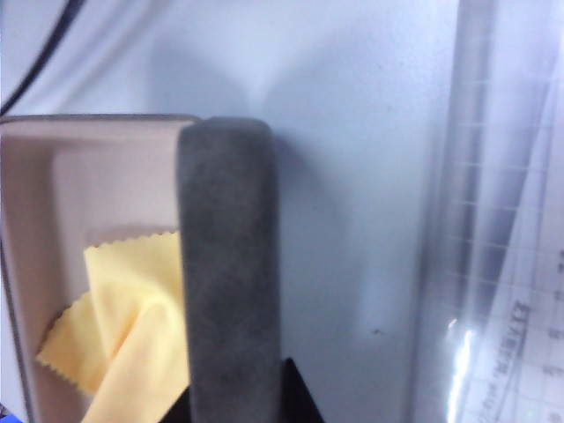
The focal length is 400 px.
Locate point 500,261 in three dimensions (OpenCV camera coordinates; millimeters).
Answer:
(56, 13, 106)

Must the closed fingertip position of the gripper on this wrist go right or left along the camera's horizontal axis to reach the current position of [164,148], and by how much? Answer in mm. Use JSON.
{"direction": "left", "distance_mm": 31}

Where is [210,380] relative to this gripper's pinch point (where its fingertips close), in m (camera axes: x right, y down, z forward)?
(-0.005, -0.006, -0.022)

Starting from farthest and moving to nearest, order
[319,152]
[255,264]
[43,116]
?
[43,116]
[319,152]
[255,264]

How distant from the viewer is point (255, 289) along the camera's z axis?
0.231ft

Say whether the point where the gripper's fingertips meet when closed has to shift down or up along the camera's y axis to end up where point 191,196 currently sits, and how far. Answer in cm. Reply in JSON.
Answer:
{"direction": "up", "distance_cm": 4.0}

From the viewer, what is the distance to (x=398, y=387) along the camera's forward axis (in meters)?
0.131

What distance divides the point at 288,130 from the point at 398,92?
1.38 inches

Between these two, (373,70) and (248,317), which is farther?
(373,70)

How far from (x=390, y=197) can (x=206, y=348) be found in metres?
0.070

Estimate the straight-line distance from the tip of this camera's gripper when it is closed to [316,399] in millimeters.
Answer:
62

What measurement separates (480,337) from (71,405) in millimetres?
173

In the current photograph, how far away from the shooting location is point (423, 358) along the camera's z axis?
0.125 metres

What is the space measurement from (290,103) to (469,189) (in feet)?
0.190

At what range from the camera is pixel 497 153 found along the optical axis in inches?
4.03

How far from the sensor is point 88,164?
146 millimetres

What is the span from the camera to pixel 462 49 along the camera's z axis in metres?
0.102

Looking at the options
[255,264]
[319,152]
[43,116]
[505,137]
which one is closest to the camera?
[255,264]

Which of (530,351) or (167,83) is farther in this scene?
(167,83)

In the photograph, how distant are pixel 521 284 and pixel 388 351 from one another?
0.046 m

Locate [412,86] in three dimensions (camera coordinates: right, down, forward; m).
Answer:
(0.034, -0.034, 0.109)

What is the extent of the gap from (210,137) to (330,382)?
10.8 centimetres

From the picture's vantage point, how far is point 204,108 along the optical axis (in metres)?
0.138

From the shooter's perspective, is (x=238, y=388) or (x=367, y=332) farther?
(x=367, y=332)

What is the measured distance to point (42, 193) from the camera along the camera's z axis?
15.8cm

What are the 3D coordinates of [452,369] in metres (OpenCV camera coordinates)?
(0.049, 0.048, 0.120)

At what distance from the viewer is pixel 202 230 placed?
0.068 metres
